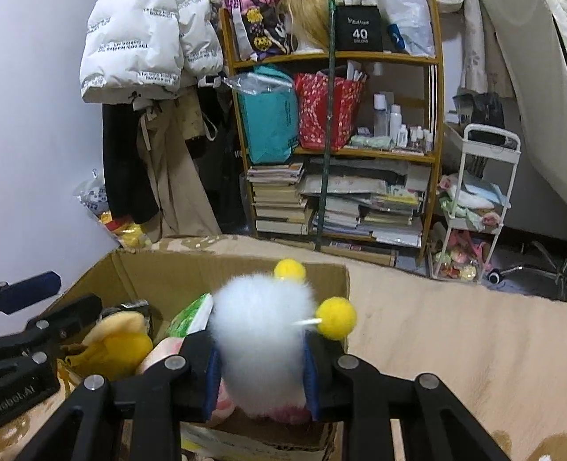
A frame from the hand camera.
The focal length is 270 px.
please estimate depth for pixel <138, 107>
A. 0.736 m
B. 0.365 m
A.

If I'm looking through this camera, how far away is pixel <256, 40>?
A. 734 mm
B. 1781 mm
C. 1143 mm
A.

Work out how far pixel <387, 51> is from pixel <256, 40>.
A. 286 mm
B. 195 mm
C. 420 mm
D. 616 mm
C.

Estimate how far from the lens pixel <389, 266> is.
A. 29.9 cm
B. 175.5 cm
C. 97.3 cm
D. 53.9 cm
C.

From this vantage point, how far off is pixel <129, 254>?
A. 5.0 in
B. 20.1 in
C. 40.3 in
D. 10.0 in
D.

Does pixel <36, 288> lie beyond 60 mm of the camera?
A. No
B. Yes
B.

